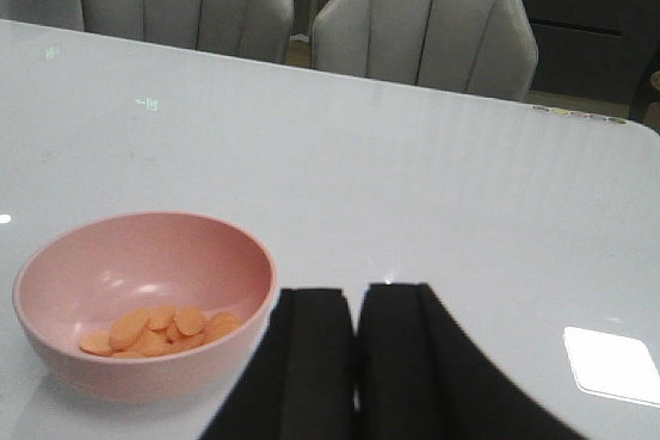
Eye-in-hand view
Width across the pink bowl, please. Roughly is fine.
Answer:
About 13 centimeters, judging by the image.
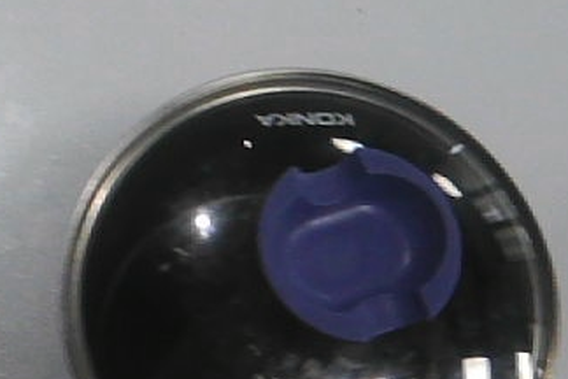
Width across the blue knob, please. Roughly is fine.
Answer:
About 6 centimeters, judging by the image.
